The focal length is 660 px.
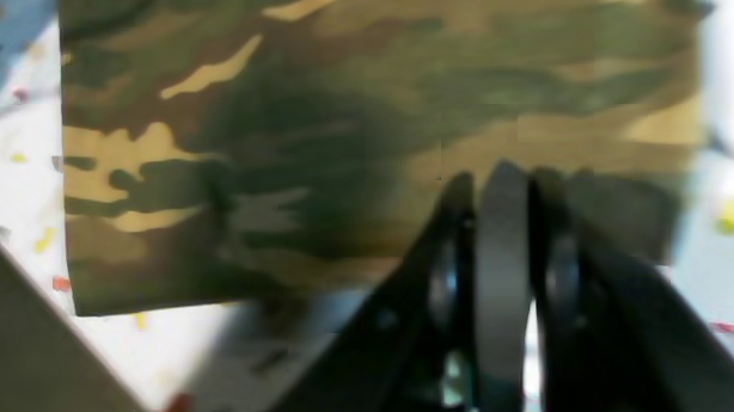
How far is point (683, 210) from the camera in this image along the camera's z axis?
6.73 inches

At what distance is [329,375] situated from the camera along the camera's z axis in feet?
0.249

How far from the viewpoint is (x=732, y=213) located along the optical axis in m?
0.165

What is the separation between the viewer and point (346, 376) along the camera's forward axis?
0.075m

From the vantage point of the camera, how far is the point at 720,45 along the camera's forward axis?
172 mm

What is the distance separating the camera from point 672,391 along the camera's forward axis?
6.1cm

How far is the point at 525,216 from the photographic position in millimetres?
95

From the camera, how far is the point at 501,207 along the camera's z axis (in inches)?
3.81

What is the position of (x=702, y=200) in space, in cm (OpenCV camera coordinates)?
(9.4, -0.2, 16.9)

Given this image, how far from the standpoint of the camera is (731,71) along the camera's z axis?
169mm
